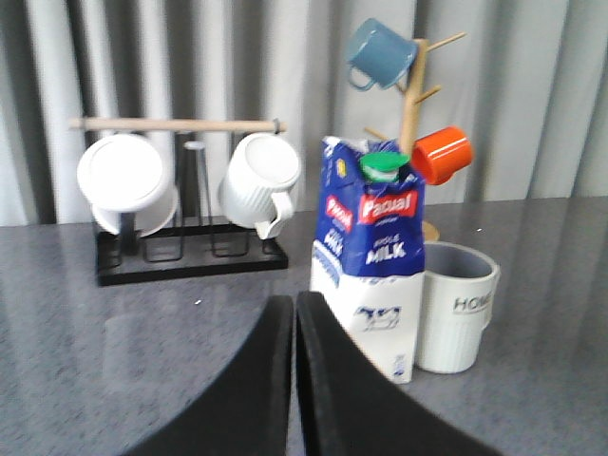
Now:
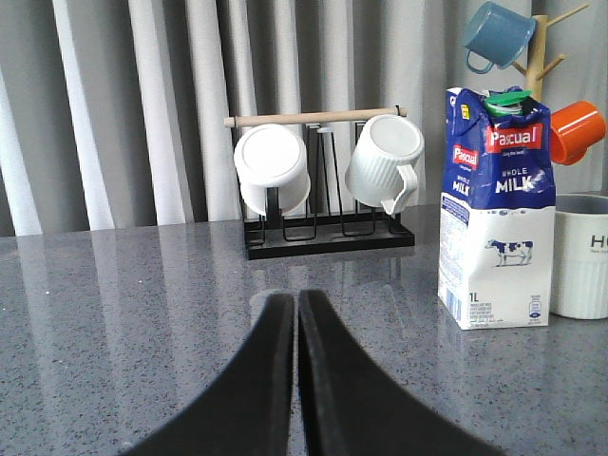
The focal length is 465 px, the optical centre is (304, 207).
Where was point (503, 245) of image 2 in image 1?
[372, 311]
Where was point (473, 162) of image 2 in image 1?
[347, 223]
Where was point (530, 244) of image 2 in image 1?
[398, 309]
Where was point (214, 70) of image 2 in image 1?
[62, 49]
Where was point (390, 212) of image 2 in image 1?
[264, 237]
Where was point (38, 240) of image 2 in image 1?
out of view
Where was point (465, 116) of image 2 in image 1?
[342, 171]
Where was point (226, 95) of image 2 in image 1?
[78, 79]
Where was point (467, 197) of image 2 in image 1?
[339, 257]
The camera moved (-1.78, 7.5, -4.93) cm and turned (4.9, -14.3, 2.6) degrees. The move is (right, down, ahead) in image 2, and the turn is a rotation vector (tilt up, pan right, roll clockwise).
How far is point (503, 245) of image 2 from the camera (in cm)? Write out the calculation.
Same point in image 1: (372, 311)
Lens distortion: small
Without the rotation = (372, 311) rotated by (-4.9, 14.3, -2.6) degrees = (507, 357)
Disparity in y = 357 - 245 = 112 px
Pixels from centre = 357 - 207 = 150 px
Depth = (focal length * move down - pixels from centre * move ahead) / disparity = (465 * 7.5 - 150 * (-4.93)) / 112 = (3487.5 - (-739.5)) / 112 = 4227 / 112 = 37.7 cm
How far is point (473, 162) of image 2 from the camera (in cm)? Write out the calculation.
Same point in image 1: (347, 223)
Lens distortion: small
Without the rotation = (347, 223) rotated by (-4.9, 14.3, -2.6) degrees = (472, 260)
Disparity in y = 260 - 162 = 98 px
Pixels from centre = 260 - 207 = 53 px
Depth = (focal length * move down - pixels from centre * move ahead) / disparity = (465 * 7.5 - 53 * (-4.93)) / 98 = (3487.5 - (-261.29)) / 98 = 3748.79 / 98 = 38.3 cm
